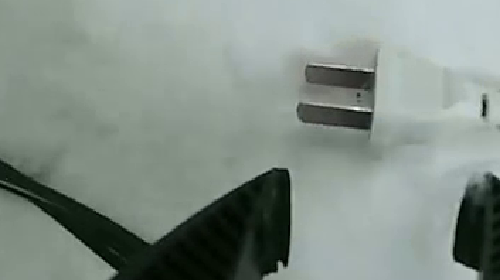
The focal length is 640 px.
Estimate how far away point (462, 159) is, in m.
0.16
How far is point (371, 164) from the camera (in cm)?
16.0
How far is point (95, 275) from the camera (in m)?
0.18
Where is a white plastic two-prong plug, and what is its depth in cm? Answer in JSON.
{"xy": [410, 98], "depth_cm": 15.3}
